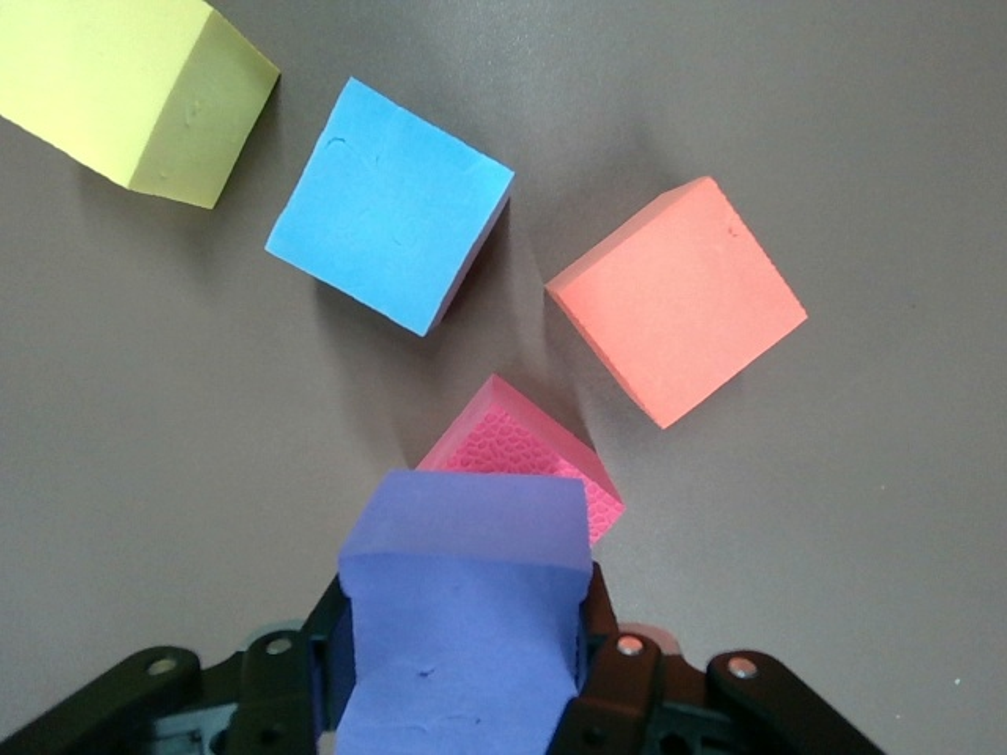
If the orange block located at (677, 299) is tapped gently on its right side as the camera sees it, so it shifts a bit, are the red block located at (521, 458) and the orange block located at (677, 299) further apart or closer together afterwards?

closer together

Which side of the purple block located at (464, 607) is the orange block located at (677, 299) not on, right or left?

left

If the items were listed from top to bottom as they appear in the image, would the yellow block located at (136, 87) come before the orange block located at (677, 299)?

yes

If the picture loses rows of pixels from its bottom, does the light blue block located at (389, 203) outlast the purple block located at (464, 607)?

yes

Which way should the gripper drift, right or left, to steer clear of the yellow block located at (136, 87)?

right

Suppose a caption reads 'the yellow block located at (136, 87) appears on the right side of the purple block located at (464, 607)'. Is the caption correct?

no

